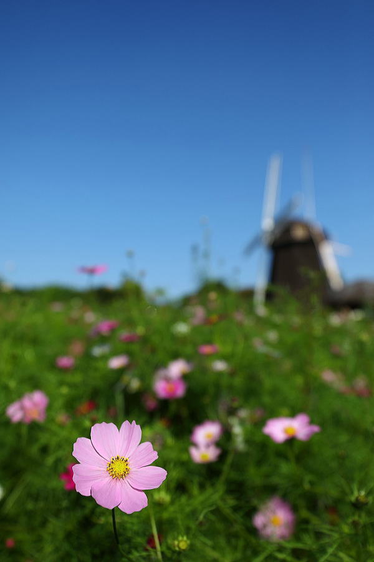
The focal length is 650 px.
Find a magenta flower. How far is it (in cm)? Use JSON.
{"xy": [116, 467], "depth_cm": 52.0}
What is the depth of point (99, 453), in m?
0.52
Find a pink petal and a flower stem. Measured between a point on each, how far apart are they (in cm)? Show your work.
Pink petal: pixel (146, 478), depth ≈ 51.6 cm
Flower stem: pixel (115, 527), depth ≈ 49.5 cm
Gap across the image ≈ 3.9 cm
Depth gap = 51.6 - 49.5 = 2.1 cm
Total distance = √(gap across the image² + depth gap²) = √(3.9² + 2.1²) = 4.4 cm
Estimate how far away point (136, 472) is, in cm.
52.3
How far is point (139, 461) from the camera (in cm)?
52.5
